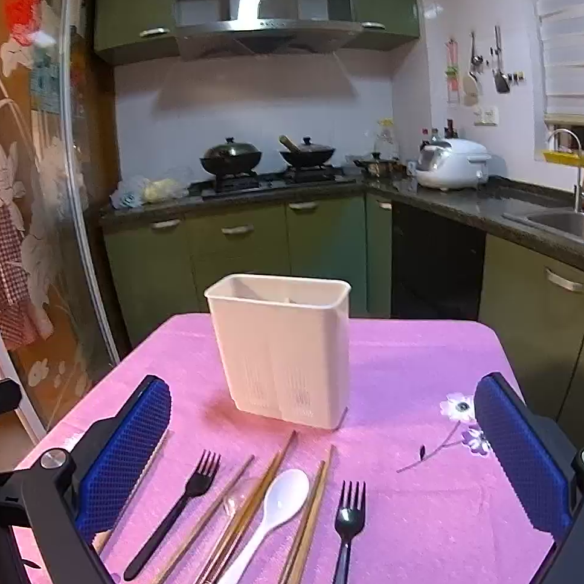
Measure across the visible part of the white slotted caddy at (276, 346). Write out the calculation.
Actual span ≈ 16.7 cm
Edges: (276, 419), (277, 276)
Span in pixels = √((277 - 276)² + (419 - 276)²) = 143 px
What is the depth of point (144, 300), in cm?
166.7
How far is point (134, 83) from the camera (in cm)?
177.1
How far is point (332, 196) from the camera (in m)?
1.764
